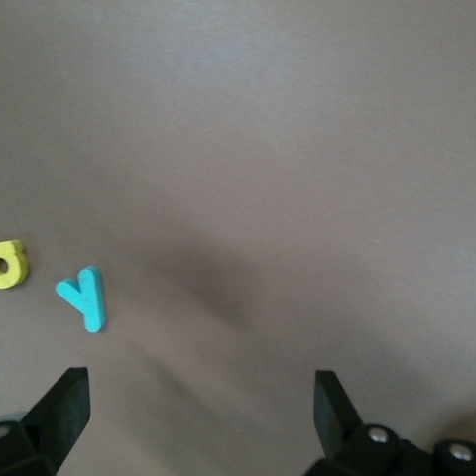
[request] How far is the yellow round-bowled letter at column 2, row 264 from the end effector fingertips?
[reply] 0.133 meters
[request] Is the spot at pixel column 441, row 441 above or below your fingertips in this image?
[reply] below
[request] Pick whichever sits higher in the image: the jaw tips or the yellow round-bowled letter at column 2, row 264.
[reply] the yellow round-bowled letter at column 2, row 264
